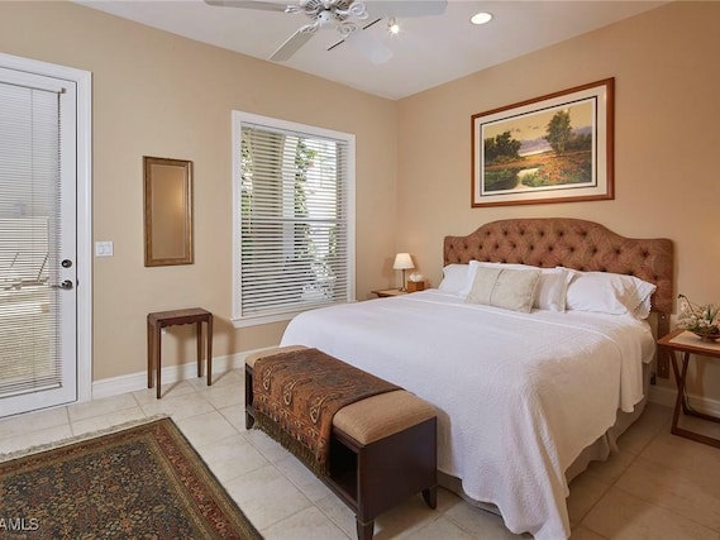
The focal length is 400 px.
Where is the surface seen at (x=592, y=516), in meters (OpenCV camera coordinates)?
(1.05, 1.11, 1.82)

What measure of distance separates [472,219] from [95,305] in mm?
3500

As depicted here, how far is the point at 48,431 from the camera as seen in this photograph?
256 centimetres

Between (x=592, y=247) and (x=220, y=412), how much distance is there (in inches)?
125

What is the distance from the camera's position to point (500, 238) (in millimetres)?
3908

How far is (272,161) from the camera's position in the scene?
396cm

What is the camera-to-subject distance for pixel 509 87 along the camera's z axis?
12.7 ft

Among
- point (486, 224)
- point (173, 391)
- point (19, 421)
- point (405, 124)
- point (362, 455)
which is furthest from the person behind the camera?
point (405, 124)

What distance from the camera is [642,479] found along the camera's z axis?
2.10m

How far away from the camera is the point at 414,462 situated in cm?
174

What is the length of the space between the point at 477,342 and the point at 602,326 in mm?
992

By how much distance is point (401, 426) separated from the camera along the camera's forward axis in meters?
1.68

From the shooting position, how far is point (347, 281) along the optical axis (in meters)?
4.64

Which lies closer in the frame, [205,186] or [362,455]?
[362,455]

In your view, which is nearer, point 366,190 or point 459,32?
point 459,32

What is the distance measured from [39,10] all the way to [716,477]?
5.03 meters

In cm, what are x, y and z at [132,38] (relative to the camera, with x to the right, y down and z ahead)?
(-177, -180, 312)

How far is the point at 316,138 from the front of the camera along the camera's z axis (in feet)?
14.1

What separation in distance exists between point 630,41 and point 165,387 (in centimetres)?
461

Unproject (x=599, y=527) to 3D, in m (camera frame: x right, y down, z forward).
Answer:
(1.03, 1.12, 1.75)

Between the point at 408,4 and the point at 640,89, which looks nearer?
the point at 408,4

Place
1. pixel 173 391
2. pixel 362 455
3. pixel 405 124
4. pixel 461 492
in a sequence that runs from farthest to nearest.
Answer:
pixel 405 124 > pixel 173 391 > pixel 461 492 > pixel 362 455

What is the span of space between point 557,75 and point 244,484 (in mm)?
3923
